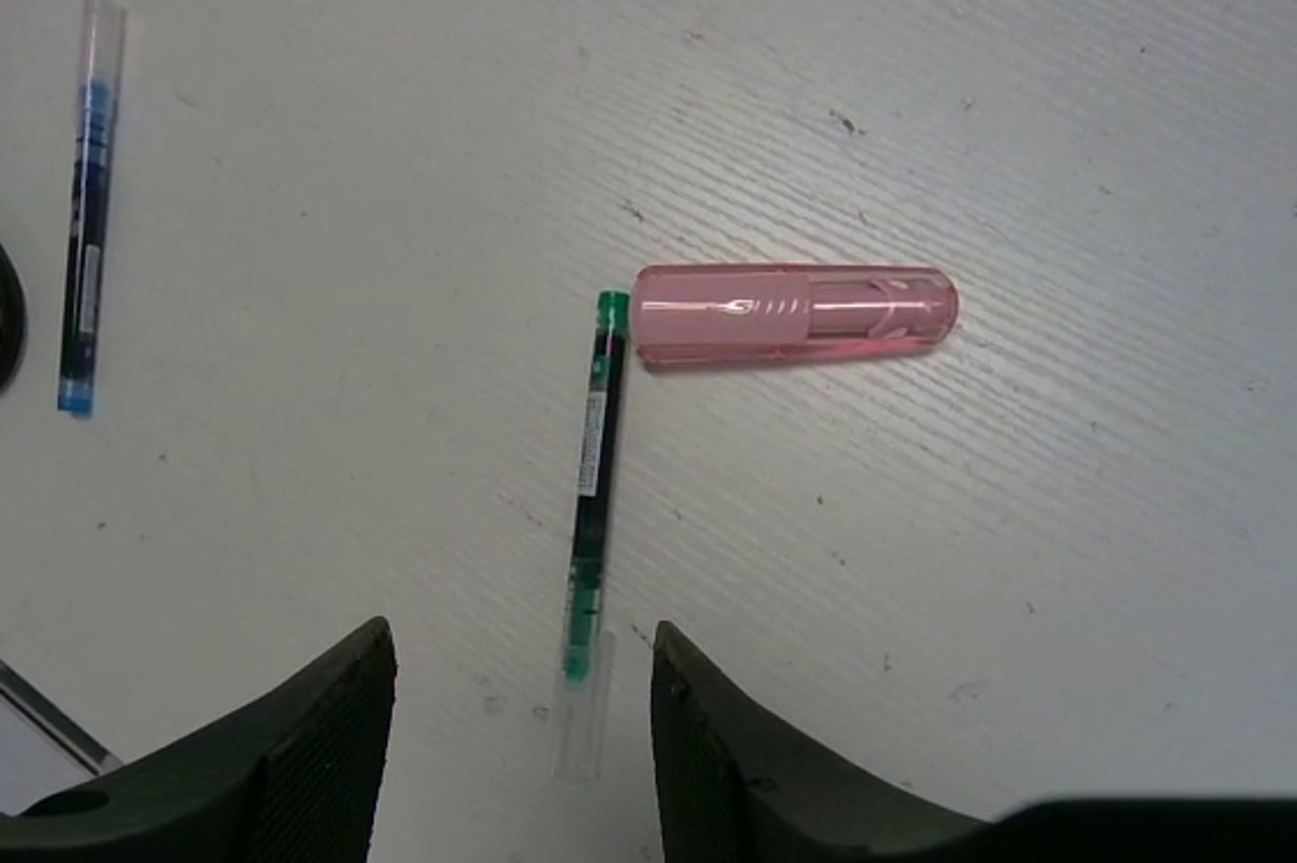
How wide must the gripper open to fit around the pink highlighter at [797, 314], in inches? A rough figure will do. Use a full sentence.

To grasp the pink highlighter at [797, 314], the gripper must open about 1 in.

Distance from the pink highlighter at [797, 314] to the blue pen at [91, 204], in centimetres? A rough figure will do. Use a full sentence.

The direct distance between the blue pen at [91, 204] and the pink highlighter at [797, 314] works out to 24 cm.

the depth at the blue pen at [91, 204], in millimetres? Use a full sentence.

The blue pen at [91, 204] lies at roughly 309 mm from the camera.

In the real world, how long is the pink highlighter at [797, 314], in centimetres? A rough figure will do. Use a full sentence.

The overall length of the pink highlighter at [797, 314] works out to 9 cm.

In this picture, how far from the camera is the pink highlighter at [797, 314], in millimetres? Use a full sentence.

Looking through the camera, the pink highlighter at [797, 314] is about 240 mm away.

